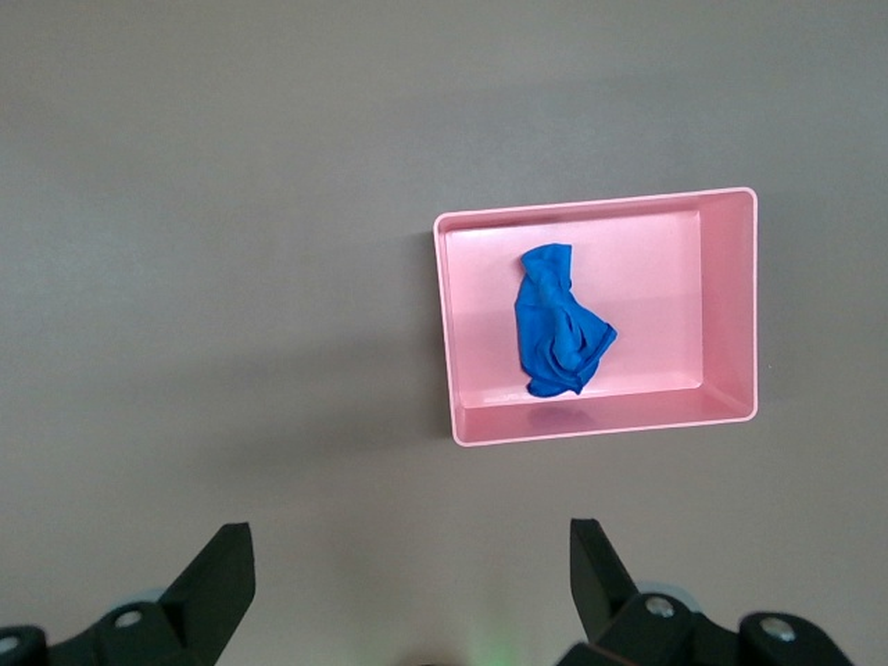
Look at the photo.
Determine the axial distance between the fingertips and the cloth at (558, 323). No need to be exact. Spell it out.
=> Forty-two centimetres
Relative to my gripper, is the cloth on the left or the right?
=> Right
Does the hand have to go higher or lower in its camera image to point at the cloth?
=> Up
